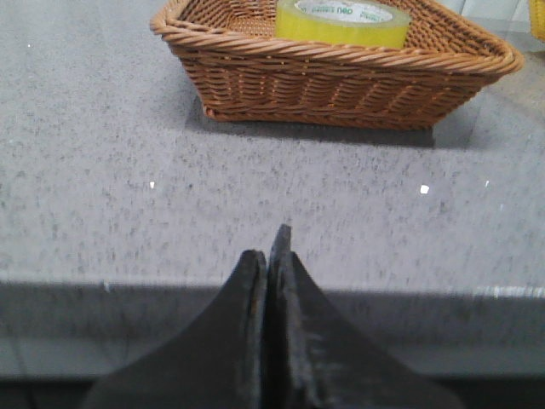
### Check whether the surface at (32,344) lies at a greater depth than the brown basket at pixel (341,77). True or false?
false

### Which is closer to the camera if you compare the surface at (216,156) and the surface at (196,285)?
the surface at (196,285)

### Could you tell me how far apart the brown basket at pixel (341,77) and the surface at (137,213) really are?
14.6 centimeters

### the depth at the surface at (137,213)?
21.1 centimeters

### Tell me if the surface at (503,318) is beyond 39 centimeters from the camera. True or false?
false

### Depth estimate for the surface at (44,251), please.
18.4 centimeters

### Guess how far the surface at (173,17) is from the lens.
27.4 centimeters

